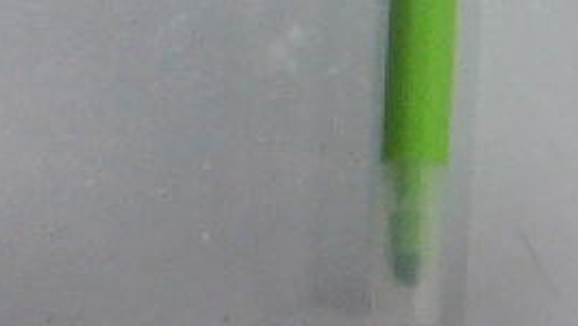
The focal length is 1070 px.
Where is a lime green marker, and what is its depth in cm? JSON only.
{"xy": [420, 79], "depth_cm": 24.9}
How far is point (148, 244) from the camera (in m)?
0.248
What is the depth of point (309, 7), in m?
0.253
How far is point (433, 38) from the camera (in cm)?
25.0
